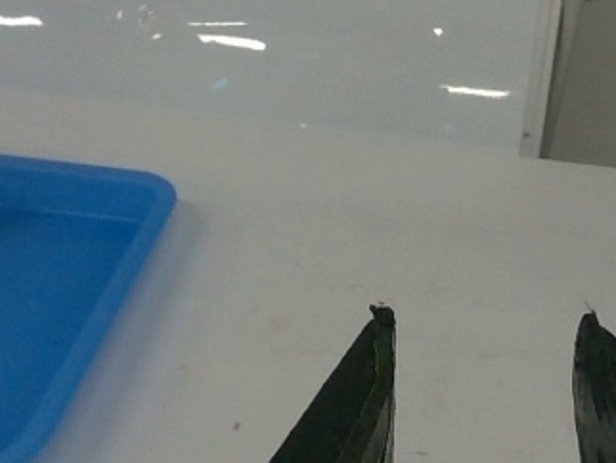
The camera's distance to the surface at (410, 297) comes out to 526 mm.
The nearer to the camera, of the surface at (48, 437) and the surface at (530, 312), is the surface at (48, 437).
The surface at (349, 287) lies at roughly 530 mm from the camera.
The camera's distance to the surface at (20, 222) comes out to 566 mm.
